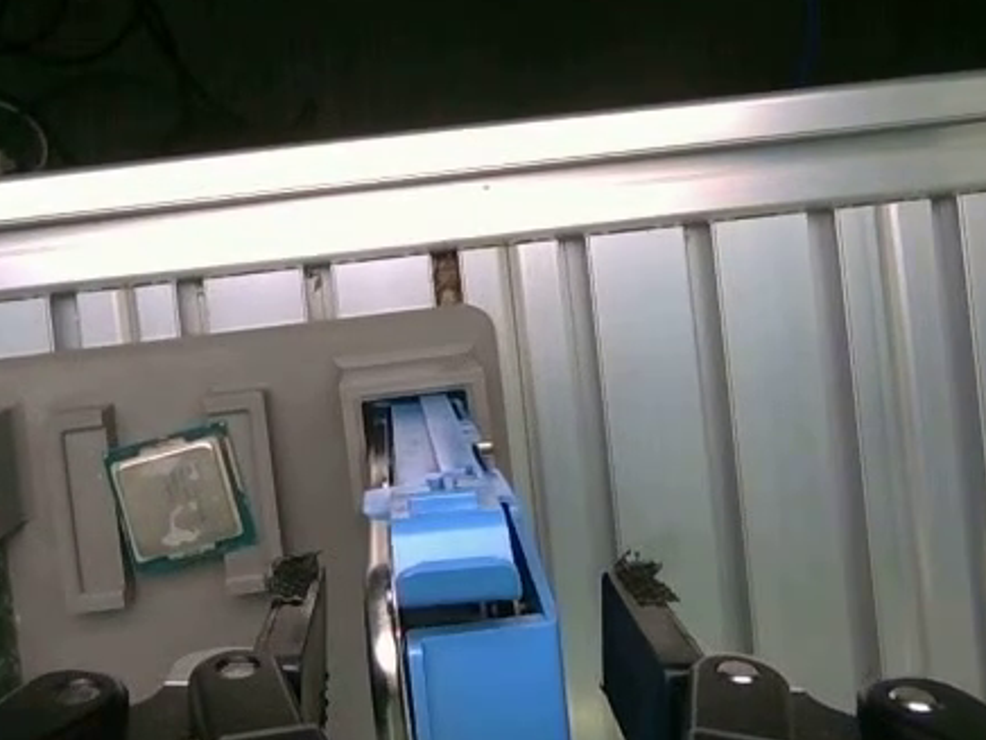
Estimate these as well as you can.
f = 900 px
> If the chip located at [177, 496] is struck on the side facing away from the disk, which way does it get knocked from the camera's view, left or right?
right
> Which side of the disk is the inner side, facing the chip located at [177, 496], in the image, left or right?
left
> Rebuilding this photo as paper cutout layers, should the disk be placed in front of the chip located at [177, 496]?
yes
